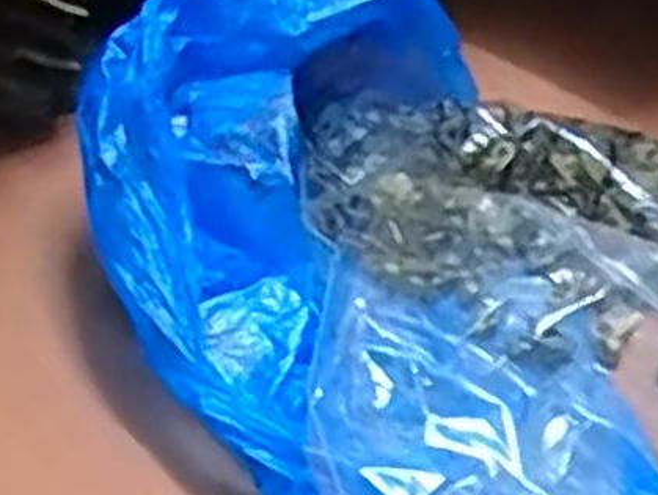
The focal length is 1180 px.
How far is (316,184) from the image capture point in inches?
16.76

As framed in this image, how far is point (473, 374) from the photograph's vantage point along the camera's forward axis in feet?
1.251

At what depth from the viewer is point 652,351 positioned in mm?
395

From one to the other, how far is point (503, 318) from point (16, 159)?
0.617 ft

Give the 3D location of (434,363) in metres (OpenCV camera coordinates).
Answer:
(0.033, 0.037, 0.378)

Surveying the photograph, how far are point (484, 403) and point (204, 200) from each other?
109 mm

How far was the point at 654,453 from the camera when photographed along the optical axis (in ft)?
1.204

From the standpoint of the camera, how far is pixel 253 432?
0.333 meters

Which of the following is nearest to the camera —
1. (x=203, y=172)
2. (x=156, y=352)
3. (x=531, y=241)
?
(x=156, y=352)

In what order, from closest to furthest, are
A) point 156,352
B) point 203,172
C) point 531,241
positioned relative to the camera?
point 156,352
point 203,172
point 531,241

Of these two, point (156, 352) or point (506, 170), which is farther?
point (506, 170)

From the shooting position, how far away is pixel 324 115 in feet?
1.512

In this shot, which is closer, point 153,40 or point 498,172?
point 153,40

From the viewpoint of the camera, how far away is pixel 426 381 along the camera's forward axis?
0.371m

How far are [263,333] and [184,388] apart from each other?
0.118ft

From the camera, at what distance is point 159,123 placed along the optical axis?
37.5cm

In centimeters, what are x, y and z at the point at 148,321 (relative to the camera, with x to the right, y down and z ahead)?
(-5.3, 2.2, 34.7)

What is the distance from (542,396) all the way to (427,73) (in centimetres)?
15.6

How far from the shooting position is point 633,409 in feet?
1.243

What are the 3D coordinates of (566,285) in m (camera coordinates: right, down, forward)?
(0.081, 0.013, 0.411)

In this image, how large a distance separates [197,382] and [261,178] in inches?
2.89

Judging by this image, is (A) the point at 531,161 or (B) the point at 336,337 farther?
(A) the point at 531,161

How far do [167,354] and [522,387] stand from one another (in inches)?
4.55
